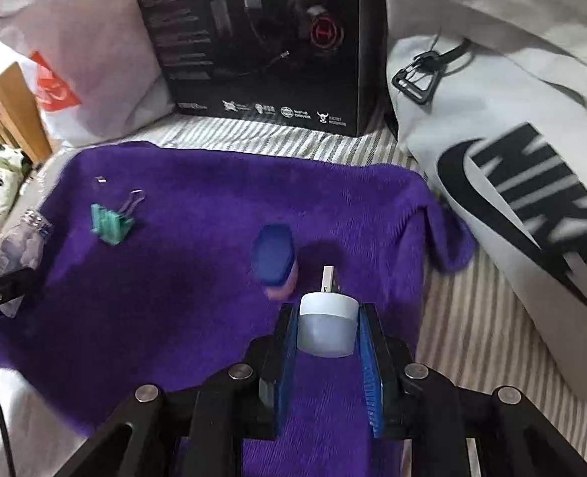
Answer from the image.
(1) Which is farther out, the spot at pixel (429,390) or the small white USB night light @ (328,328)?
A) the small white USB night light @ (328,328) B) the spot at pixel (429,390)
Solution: A
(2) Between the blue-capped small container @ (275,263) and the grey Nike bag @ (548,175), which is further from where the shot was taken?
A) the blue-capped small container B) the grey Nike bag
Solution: A
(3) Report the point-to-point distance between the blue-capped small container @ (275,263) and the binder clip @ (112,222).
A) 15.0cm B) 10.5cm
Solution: A
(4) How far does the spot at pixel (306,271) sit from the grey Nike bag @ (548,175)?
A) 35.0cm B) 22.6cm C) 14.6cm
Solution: C
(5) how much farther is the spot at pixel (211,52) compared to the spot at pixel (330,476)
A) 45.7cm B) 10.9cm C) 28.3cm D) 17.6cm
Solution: B
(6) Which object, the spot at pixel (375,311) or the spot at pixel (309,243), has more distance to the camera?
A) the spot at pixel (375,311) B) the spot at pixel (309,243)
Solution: B
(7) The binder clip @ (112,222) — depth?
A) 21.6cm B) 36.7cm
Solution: A
